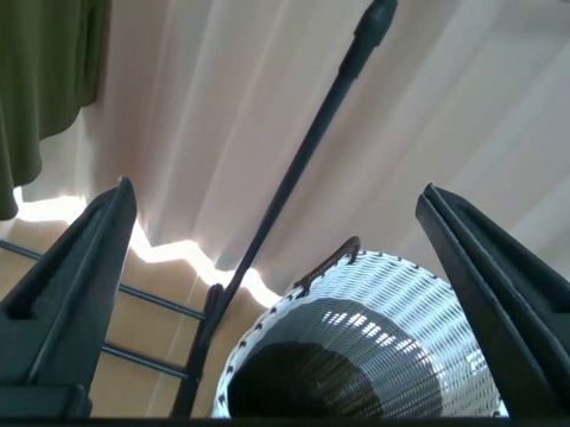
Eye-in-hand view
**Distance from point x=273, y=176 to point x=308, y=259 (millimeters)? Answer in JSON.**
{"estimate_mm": 280}

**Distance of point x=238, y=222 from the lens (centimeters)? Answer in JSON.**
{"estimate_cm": 96.3}

